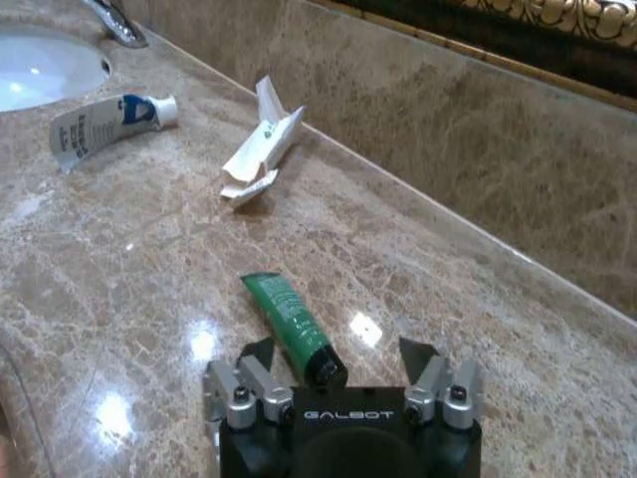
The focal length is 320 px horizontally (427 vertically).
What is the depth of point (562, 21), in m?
0.26
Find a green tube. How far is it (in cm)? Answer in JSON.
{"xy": [291, 324], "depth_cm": 21.9}
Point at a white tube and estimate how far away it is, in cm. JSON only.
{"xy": [104, 119], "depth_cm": 36.8}
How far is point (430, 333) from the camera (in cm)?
25.8
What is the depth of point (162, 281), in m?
0.26
